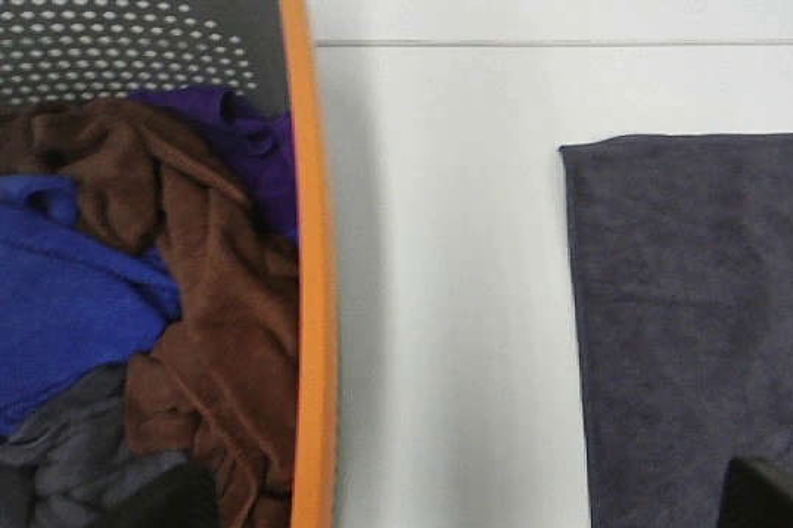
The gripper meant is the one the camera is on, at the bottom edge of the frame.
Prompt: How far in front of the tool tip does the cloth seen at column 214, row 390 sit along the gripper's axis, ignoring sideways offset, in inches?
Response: 9.2

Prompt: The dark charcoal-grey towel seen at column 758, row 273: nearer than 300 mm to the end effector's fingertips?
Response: no

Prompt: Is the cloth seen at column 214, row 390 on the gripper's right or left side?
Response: left

